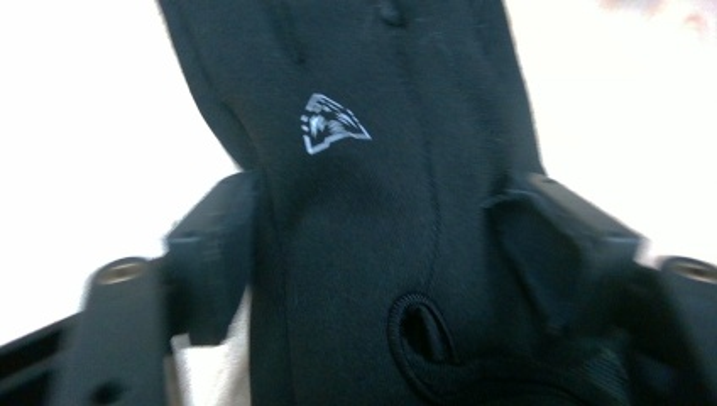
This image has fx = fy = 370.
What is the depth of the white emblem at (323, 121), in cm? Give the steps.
Physical span ≈ 1.7 cm
Opposite edges: (301, 127), (352, 114)
Span in the image = √((352 - 301)² + (127 - 114)²) = 53 px
Depth = focal length × physical span / span in the image = 370 × 1.7 / 53 = 11.9 cm
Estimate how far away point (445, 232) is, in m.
0.100
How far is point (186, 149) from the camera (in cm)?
10.1
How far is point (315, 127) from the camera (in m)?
0.114
